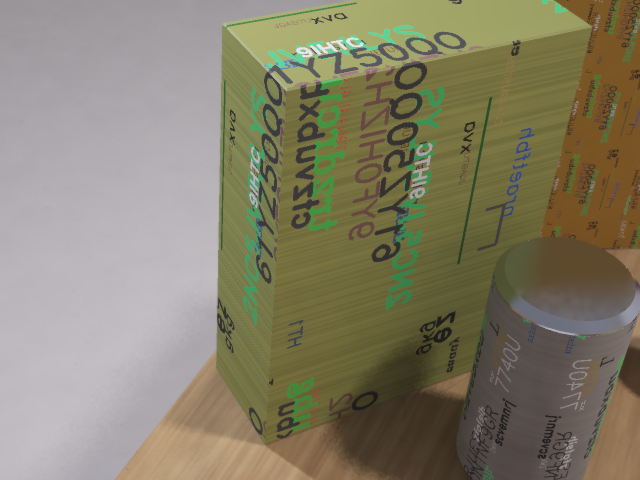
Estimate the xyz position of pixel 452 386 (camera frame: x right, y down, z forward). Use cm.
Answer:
(7.3, 8.0, 59.0)

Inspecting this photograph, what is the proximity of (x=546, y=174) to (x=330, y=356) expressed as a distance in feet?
0.456

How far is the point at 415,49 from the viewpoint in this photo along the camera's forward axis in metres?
0.453

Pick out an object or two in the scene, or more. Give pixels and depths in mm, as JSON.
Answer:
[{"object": "box", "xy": [378, 191], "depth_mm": 479}]

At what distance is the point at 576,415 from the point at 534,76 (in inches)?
6.07

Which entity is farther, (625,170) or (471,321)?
(625,170)

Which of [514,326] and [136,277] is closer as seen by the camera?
[514,326]

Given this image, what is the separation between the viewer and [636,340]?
2.070ft

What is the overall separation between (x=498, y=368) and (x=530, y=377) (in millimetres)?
17

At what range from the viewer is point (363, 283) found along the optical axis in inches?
20.10

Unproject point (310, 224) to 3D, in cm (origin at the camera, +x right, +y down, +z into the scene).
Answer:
(-0.4, -0.7, 47.0)

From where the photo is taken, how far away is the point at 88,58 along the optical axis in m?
2.305

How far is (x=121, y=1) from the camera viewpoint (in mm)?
2528

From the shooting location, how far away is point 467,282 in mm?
550

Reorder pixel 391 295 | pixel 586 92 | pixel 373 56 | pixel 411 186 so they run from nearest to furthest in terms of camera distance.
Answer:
1. pixel 373 56
2. pixel 411 186
3. pixel 391 295
4. pixel 586 92

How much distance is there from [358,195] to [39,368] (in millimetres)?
1203

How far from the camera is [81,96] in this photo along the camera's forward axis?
7.159ft

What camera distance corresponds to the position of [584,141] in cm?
64.3
